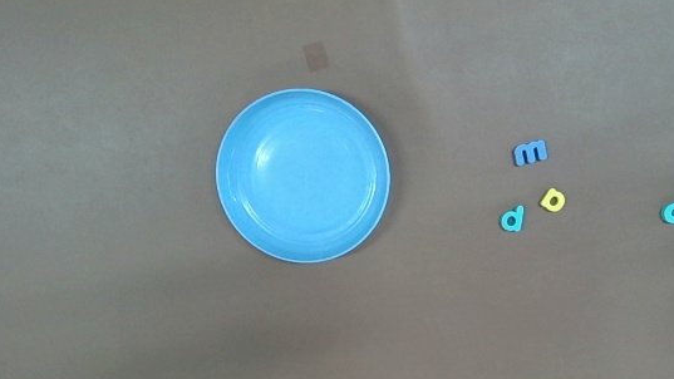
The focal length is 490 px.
Width across the bare blue plate at 301,173, please.
approx. 19.8 cm
Checking: how far is the bare blue plate at 301,173 from my camera right now?
approx. 56.8 cm
